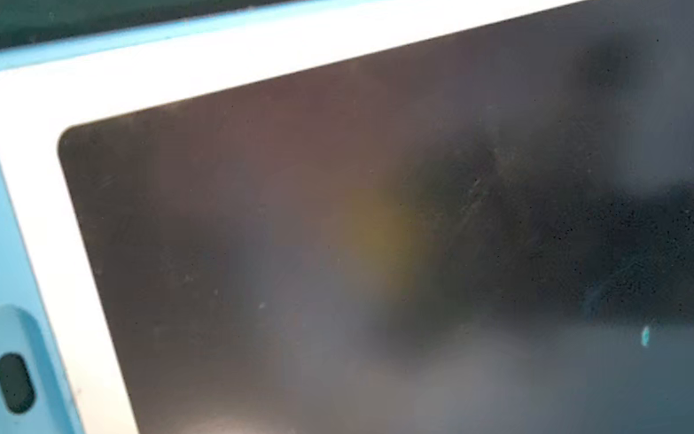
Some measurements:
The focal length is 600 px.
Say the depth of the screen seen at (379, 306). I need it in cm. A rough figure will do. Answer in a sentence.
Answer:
The image puts the screen seen at (379, 306) at a depth of 13 centimeters.
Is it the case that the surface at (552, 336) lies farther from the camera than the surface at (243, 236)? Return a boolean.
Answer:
true
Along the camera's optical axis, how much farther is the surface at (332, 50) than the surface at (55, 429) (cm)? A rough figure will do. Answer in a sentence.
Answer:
The surface at (332, 50) is more remote from the camera than the surface at (55, 429) by 4 centimeters.
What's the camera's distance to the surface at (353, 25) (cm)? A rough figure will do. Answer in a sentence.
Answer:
The depth of the surface at (353, 25) is 13 centimeters.
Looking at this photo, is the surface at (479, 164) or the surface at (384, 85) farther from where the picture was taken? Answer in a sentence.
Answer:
Measured from the camera, the farther of the surface at (479, 164) and the surface at (384, 85) is the surface at (479, 164).
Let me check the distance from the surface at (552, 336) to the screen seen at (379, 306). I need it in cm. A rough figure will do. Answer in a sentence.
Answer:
distance from the surface at (552, 336) to the screen seen at (379, 306) is roughly 7 centimeters
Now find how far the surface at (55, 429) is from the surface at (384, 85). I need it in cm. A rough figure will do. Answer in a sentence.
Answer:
distance from the surface at (384, 85) to the surface at (55, 429) is roughly 9 centimeters
